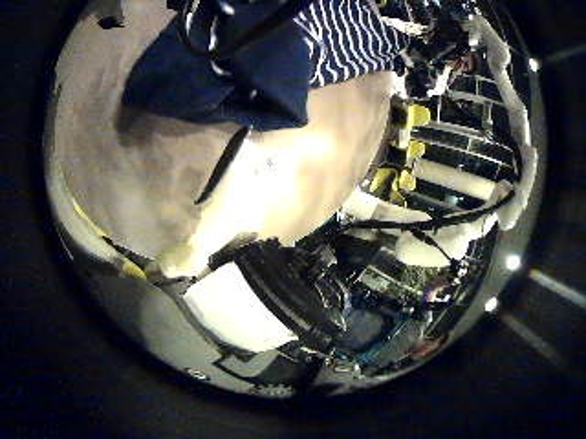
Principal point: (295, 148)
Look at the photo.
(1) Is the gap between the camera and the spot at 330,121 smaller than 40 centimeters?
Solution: yes
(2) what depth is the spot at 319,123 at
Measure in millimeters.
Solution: approximately 229 millimeters
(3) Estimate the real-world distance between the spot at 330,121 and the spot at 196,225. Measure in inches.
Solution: approximately 10.4 inches
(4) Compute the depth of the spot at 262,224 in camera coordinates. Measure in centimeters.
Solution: approximately 19.9 centimeters
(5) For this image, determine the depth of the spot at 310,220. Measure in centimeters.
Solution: approximately 27.4 centimeters
